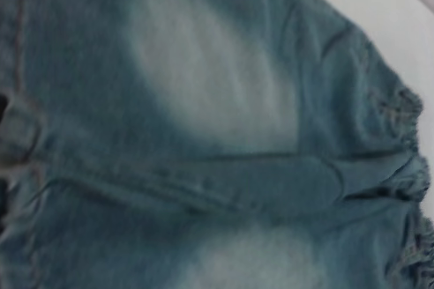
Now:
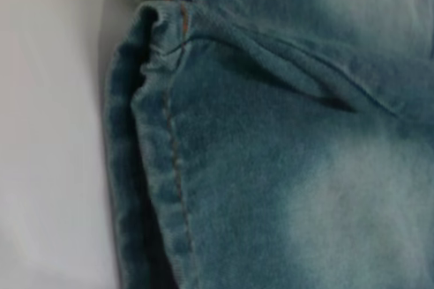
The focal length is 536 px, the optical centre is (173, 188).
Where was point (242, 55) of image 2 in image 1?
[101, 189]
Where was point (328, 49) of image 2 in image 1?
[181, 173]
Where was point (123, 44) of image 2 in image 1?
out of view
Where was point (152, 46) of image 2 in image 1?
[8, 204]
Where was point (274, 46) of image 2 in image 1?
[128, 180]
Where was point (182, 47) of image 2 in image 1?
[38, 195]
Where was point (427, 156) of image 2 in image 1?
[302, 238]
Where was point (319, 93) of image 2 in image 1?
[179, 210]
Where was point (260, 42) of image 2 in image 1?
[114, 180]
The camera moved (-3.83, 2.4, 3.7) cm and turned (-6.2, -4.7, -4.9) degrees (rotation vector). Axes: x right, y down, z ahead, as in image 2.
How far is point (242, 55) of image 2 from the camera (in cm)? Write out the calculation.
Same point in image 1: (101, 189)
Lens distortion: small
Corrected for the turn = (101, 189) rotated by (6.2, 4.7, 4.9) degrees = (148, 127)
Disparity in x = 148 - 242 = -94 px
Pixels from centre = 148 - 173 = -25 px
Depth = (focal length * move right - pixels from centre * move ahead) / disparity = (536 * (-3.83) - (-25) * 3.7) / (-94) = (-2052.88 - (-92.5)) / (-94) = -1960.38 / (-94) = 20.9 cm
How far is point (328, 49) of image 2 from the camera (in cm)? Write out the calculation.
Same point in image 1: (181, 173)
Lens distortion: small
Corrected for the turn = (181, 173) rotated by (6.2, 4.7, 4.9) degrees = (229, 117)
Disparity in x = 229 - 328 = -99 px
Pixels from centre = 229 - 173 = 56 px
Depth = (focal length * move right - pixels from centre * move ahead) / disparity = (536 * (-3.83) - 56 * 3.7) / (-99) = (-2052.88 - 207.2) / (-99) = -2260.08 / (-99) = 22.8 cm
